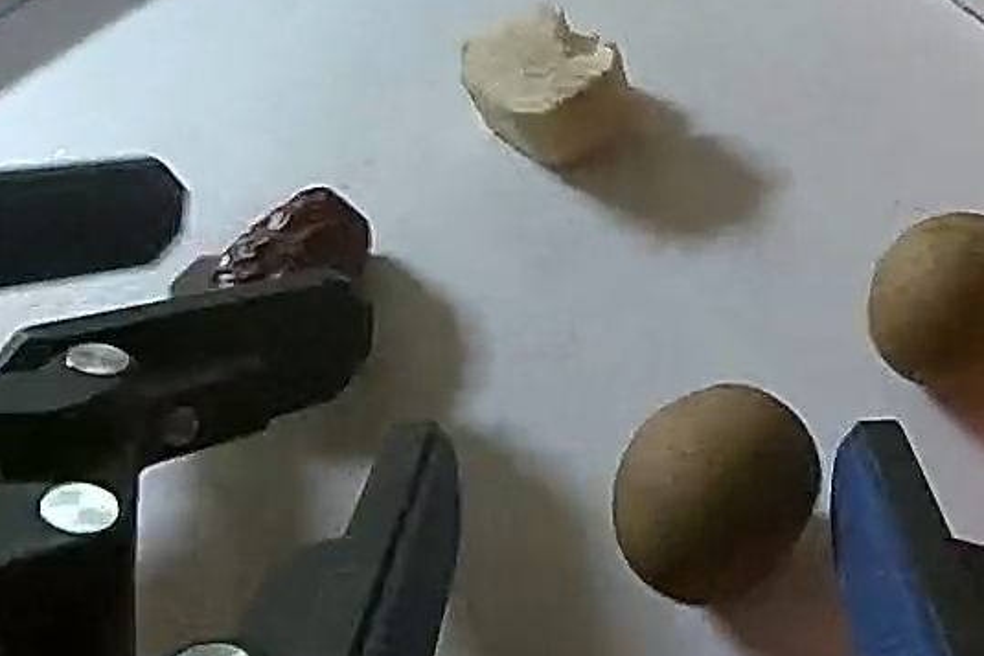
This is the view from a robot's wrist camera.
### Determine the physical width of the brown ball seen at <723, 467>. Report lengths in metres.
In reality, the brown ball seen at <723, 467> is 0.022 m wide.

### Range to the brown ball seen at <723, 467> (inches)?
Measured from the camera, the brown ball seen at <723, 467> is 4.8 in away.

